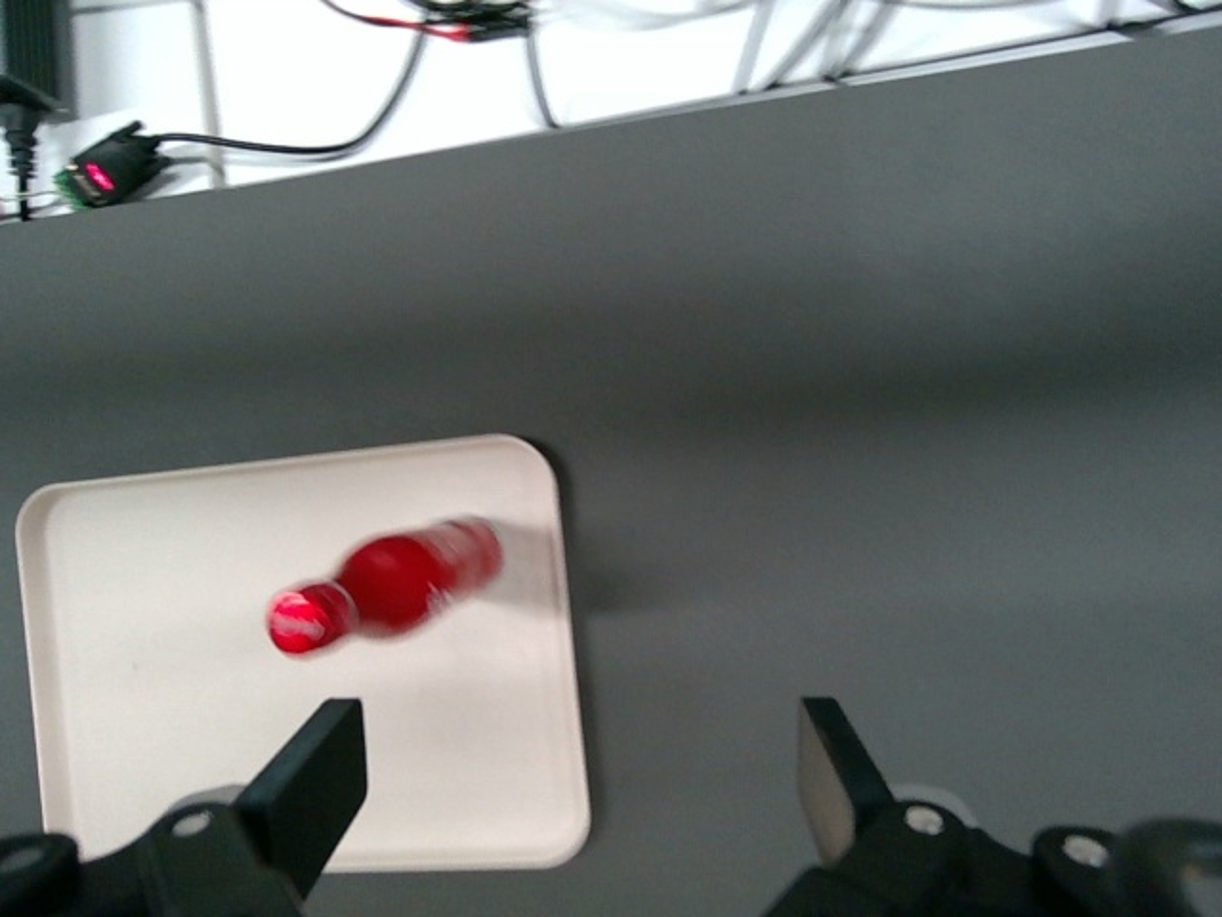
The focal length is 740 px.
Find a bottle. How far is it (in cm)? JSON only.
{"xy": [401, 577], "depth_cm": 34.1}
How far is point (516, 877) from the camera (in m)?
0.463
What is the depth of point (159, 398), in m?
0.490
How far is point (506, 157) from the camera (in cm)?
45.9
